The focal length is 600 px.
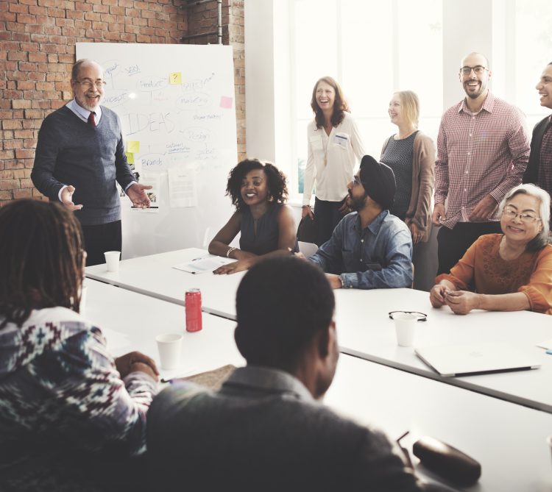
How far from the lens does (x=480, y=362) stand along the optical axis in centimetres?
184

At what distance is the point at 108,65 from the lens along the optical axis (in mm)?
4992

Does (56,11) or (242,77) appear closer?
(56,11)

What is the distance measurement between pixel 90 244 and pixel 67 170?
515 millimetres

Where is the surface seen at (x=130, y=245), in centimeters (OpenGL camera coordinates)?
(-127, 1, -526)

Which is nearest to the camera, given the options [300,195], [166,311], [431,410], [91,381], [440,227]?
[91,381]

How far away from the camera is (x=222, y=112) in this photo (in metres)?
5.43

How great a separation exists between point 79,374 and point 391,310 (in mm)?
1565

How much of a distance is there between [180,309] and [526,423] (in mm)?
1501

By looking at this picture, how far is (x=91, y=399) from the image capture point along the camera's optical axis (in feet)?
3.87

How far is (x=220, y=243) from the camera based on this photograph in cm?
374

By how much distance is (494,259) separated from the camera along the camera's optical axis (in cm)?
273

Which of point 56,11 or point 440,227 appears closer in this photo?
point 440,227

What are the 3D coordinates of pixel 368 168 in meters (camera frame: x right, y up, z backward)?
(0.48, 0.40, -3.14)

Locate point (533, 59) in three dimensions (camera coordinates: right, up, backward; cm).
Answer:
(185, 134, -431)

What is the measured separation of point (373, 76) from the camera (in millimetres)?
5262

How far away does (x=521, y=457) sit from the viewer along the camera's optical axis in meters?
1.34

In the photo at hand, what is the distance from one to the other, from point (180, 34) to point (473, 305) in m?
4.71

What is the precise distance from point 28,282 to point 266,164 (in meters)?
2.58

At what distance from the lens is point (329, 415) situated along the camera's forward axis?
79 centimetres

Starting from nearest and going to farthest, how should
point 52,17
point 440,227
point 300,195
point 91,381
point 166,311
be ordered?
point 91,381 < point 166,311 < point 440,227 < point 52,17 < point 300,195

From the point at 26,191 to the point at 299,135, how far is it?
2626 mm
